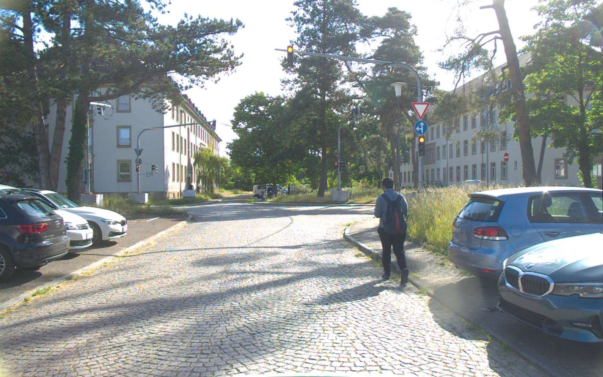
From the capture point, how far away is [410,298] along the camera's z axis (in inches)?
286

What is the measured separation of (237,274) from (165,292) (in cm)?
175

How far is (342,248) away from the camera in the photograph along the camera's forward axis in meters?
13.2

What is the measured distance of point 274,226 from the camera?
2012 cm

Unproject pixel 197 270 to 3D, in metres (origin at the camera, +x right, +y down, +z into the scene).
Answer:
(-2.06, 1.54, 9.60)

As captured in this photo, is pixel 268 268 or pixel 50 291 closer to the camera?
pixel 50 291

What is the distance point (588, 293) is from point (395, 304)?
2708mm

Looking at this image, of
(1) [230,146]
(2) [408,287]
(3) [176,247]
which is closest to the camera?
(2) [408,287]

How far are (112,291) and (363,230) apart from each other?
10.7m

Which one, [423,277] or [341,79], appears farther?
[341,79]

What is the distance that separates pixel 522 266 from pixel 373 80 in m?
41.6

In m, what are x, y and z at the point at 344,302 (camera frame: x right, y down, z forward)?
(0.51, 1.51, 6.88)

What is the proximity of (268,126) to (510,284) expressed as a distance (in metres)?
56.3

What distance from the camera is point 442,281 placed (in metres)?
8.52

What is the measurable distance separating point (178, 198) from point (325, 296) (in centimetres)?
5742

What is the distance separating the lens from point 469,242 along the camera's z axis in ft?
25.3

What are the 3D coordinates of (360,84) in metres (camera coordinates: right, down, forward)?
(4.79, -8.51, 44.75)

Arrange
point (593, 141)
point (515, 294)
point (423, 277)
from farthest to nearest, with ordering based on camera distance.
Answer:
1. point (593, 141)
2. point (423, 277)
3. point (515, 294)

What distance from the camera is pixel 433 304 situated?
7.04m

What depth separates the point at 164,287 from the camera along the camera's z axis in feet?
26.5

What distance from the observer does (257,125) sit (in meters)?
62.5

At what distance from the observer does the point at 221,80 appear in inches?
1245

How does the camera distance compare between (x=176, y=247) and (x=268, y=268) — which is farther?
(x=176, y=247)
